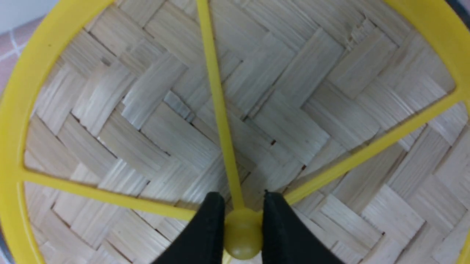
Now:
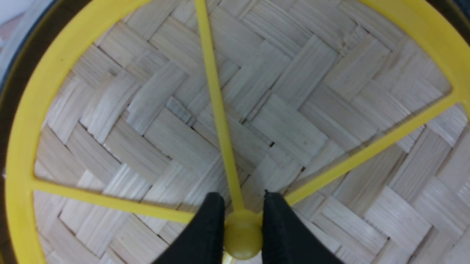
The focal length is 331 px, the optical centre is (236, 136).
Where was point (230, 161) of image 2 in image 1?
moved
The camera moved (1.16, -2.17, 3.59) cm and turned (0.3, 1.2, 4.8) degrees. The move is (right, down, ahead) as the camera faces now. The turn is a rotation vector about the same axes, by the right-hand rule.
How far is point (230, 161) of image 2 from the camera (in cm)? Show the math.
In image 1: it moved, so can't triangulate
Depth ≈ 13.4 cm
